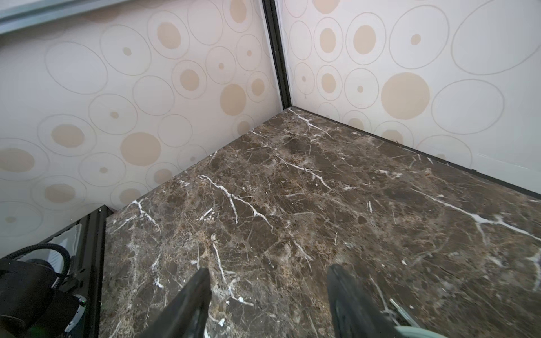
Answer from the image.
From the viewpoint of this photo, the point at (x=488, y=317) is 9 inches away.
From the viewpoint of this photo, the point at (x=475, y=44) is 12 inches away.
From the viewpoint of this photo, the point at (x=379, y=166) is 17 inches away.
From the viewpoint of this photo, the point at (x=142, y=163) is 24 inches away.
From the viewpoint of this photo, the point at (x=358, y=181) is 17 inches away.
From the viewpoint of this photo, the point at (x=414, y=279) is 11 inches away.
